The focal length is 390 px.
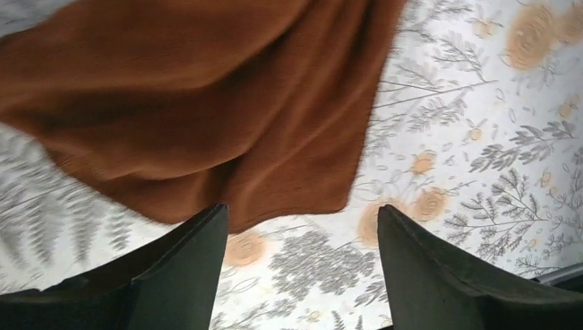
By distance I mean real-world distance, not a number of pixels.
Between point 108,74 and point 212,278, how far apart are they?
111mm

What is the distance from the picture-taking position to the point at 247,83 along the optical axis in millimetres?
202

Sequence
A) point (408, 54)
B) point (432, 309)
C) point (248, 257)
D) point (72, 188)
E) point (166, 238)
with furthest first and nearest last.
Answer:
point (248, 257) > point (408, 54) > point (72, 188) > point (166, 238) > point (432, 309)

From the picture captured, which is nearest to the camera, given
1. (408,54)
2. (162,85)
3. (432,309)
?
(432,309)

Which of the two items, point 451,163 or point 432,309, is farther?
point 451,163

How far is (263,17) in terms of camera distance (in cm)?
18.8

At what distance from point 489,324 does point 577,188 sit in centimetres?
37.1

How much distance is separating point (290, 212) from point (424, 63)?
0.133 metres

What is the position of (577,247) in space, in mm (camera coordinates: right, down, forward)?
(294, 85, 380)

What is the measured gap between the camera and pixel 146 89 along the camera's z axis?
0.192m

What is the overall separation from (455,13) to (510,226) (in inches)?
7.92

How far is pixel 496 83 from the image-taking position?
27.5 centimetres

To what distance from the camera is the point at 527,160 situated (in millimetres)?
313

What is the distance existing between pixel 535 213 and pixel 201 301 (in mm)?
336

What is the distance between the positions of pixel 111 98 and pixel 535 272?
0.403 m

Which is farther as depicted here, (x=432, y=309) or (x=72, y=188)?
(x=72, y=188)

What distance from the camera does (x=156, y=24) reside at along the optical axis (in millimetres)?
180

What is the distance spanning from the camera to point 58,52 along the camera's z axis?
17.2 centimetres

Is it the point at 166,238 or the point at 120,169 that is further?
the point at 120,169

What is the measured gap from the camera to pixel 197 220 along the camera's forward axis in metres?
0.124

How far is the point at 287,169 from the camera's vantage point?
24.4 cm

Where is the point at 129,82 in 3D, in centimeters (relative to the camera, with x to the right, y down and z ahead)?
(-7.7, -3.9, 18.7)

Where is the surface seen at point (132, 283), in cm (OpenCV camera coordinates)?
(-3.1, 2.3, 7.6)
